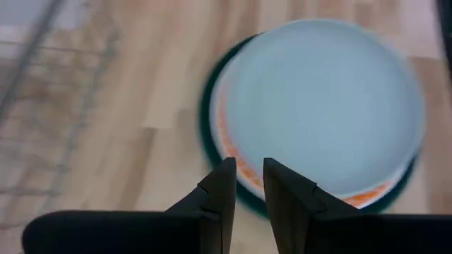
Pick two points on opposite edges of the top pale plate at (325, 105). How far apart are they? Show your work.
Real size ≈ 20.9 cm
Edge pixels: (228, 78), (422, 132)
Size in pixels = √((422 − 228)² + (132 − 78)²) = 201 px
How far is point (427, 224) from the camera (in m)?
0.03
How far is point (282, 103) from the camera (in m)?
0.27
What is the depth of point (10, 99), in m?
0.31
